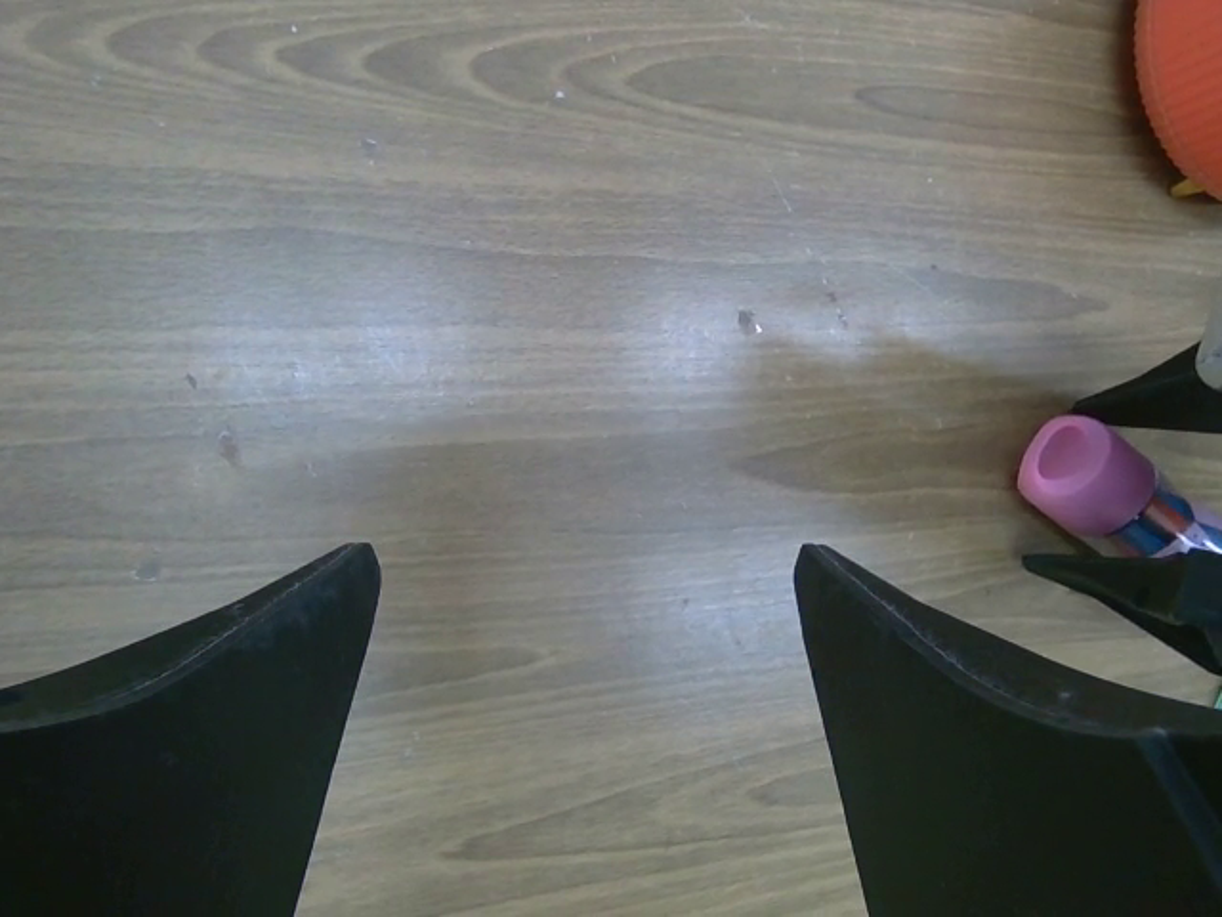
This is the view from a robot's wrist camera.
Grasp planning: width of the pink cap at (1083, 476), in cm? 4.8 cm
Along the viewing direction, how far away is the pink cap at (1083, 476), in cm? 29.5 cm
